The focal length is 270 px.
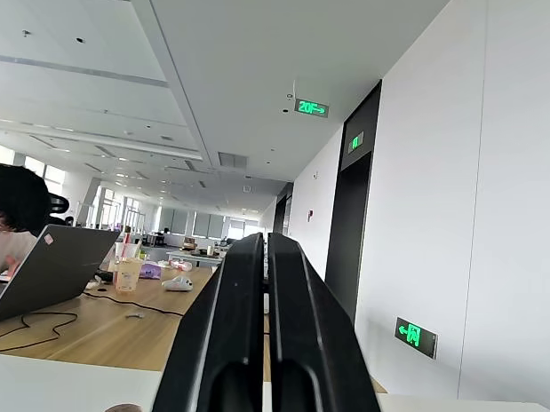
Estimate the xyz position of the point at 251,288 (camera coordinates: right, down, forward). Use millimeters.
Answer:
(-6, 20, 64)

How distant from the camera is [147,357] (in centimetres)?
50.4

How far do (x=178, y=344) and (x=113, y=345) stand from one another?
2.030ft

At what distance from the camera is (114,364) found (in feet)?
1.506

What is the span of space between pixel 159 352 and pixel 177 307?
0.340 metres

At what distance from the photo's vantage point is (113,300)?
830 mm

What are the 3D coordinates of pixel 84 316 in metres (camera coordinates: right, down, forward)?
(-0.483, 0.281, 0.659)

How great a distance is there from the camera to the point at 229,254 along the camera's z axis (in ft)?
0.242

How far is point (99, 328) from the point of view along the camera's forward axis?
0.601 metres

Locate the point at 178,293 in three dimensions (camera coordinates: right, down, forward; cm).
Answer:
(-38.8, 35.1, 105.2)

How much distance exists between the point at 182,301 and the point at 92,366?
511 mm

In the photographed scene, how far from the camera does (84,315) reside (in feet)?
2.187

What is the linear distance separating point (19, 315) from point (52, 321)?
0.258ft

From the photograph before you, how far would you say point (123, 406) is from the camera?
0.347 metres

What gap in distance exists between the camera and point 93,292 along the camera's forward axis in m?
0.885

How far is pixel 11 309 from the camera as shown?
0.554 metres

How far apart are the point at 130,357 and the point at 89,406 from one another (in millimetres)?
164
